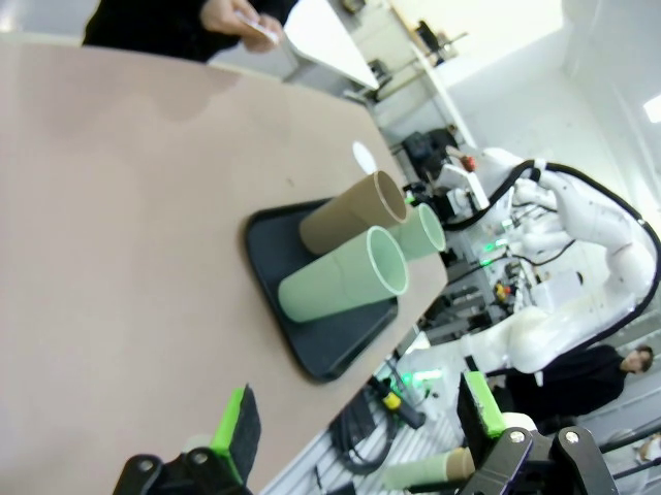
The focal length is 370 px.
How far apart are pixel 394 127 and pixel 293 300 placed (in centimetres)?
370.5

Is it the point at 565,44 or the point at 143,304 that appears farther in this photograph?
the point at 565,44

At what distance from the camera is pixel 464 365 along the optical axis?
3.018 ft

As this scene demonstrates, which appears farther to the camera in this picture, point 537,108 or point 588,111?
point 537,108

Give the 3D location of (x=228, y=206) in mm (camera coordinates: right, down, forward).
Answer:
(-139, -63, 498)

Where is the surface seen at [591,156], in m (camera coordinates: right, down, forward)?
(3.154, -1.172, 3.685)

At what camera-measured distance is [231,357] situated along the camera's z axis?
0.41 m

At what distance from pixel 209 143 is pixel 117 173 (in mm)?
167

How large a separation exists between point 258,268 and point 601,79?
4.18 meters

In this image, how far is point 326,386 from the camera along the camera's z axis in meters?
0.51

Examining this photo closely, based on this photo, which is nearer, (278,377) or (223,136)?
(278,377)

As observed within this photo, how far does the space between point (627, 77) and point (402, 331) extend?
349.3 centimetres

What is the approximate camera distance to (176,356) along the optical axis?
354 millimetres

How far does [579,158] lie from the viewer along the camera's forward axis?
148.83 inches

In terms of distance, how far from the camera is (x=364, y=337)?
63.0 cm

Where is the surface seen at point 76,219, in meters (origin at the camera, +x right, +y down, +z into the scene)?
(-0.254, -0.034, 0.316)

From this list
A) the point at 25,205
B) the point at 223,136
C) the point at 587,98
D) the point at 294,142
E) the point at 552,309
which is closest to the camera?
the point at 25,205

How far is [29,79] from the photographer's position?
29.6cm

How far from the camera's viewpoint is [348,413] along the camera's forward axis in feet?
2.37

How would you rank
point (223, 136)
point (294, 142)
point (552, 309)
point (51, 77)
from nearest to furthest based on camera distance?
1. point (51, 77)
2. point (223, 136)
3. point (294, 142)
4. point (552, 309)

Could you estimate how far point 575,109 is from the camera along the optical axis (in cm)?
368.2

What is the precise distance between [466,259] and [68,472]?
2379 mm

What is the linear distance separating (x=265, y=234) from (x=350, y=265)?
0.17 metres
